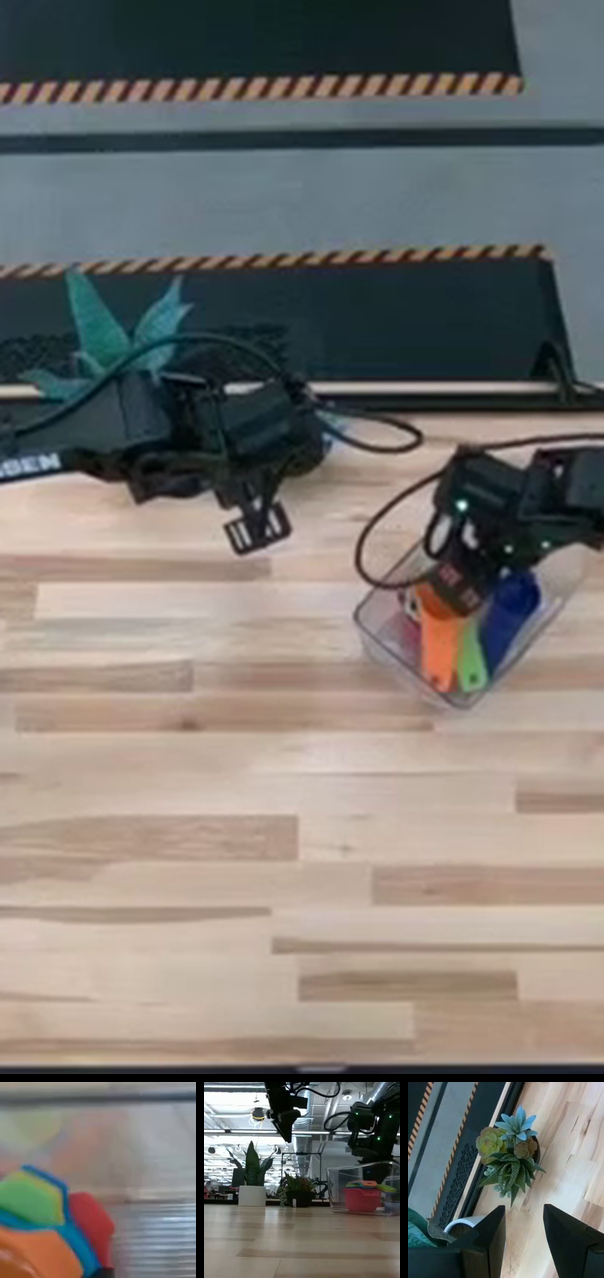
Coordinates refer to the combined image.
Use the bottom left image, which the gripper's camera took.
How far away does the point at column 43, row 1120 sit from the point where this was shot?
7.2 in.
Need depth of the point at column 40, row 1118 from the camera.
7.2 in.
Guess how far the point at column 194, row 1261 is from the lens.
6.4 in.
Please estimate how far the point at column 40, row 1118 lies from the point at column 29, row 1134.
0.4 in.
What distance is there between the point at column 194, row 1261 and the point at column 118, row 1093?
3.5 in.
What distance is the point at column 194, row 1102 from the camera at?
6.8 in.
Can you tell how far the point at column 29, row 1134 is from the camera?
7.2 in.
